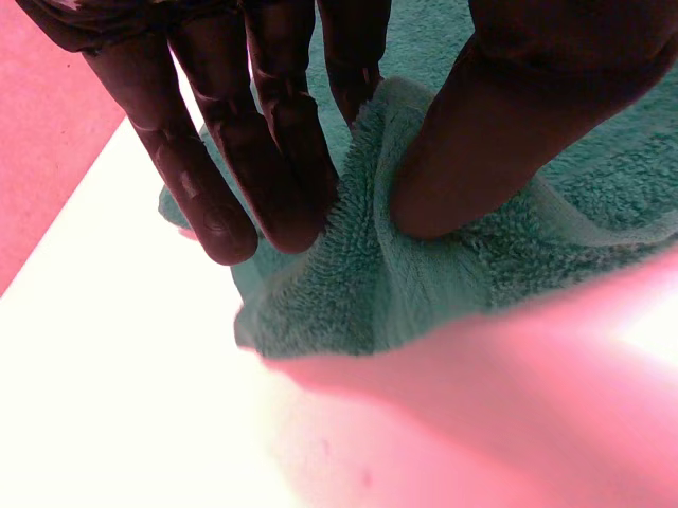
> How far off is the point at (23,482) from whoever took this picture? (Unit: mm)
330
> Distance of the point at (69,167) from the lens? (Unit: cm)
57.4
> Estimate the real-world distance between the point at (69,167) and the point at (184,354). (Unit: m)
0.441
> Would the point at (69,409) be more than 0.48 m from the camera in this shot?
no
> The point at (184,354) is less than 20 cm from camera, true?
no
